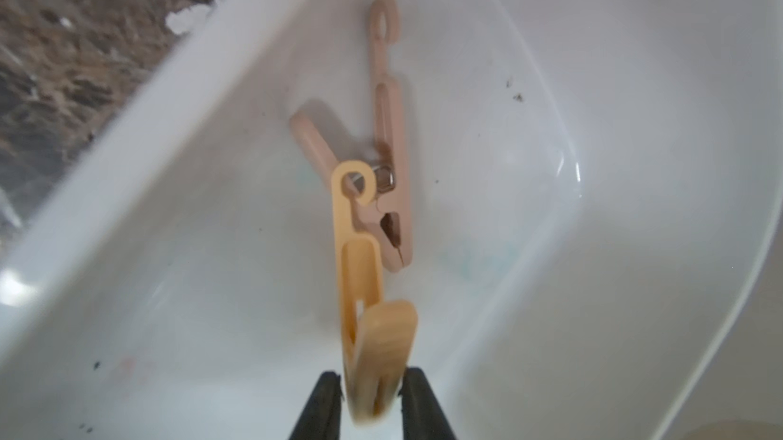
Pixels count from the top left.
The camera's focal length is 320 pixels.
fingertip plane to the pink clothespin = 3.4 cm
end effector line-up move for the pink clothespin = right by 0.3 cm, up by 3.5 cm
